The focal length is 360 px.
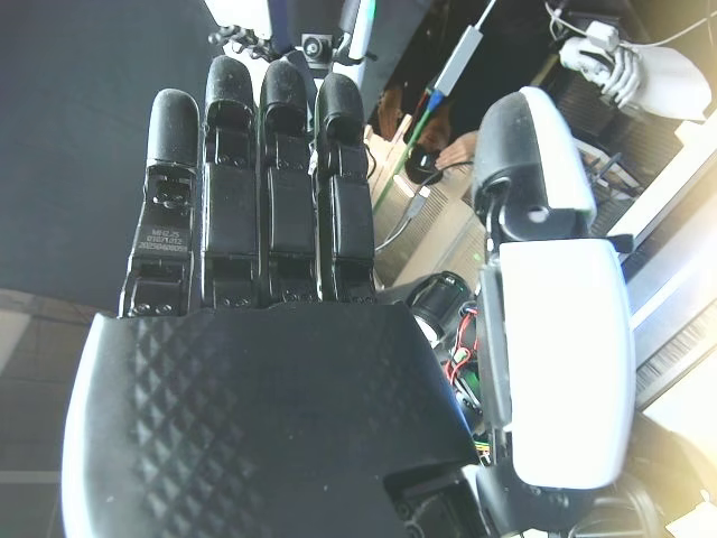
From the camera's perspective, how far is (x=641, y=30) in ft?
2.239

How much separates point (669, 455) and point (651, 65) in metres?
0.878

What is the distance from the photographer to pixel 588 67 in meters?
0.825

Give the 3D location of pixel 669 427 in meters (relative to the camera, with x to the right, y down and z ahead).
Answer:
(0.297, 0.133, 0.326)

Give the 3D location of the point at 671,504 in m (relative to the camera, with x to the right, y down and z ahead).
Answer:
(0.284, 0.197, 0.305)

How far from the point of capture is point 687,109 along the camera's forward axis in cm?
76.4

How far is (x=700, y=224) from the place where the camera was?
0.337 metres

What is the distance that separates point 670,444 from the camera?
0.321 meters

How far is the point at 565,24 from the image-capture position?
0.781 m

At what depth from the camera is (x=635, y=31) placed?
69.1 centimetres

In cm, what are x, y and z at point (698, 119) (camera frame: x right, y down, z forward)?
(76.6, -38.4, 75.6)

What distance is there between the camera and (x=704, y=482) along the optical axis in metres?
0.295

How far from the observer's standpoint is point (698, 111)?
2.441ft

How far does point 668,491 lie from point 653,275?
210 millimetres
